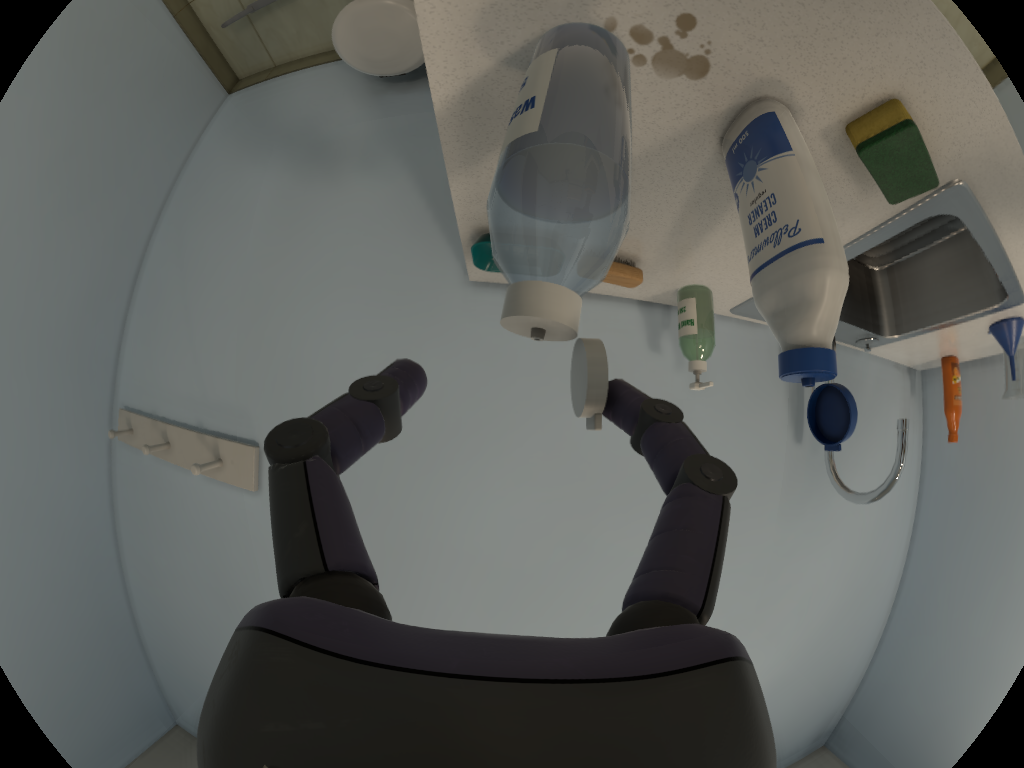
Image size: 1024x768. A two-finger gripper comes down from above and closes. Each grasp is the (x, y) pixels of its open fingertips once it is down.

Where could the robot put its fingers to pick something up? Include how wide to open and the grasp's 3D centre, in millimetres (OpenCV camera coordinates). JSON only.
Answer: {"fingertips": [[857, 165], [926, 131]], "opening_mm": 86, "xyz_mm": [316, -196, 115]}

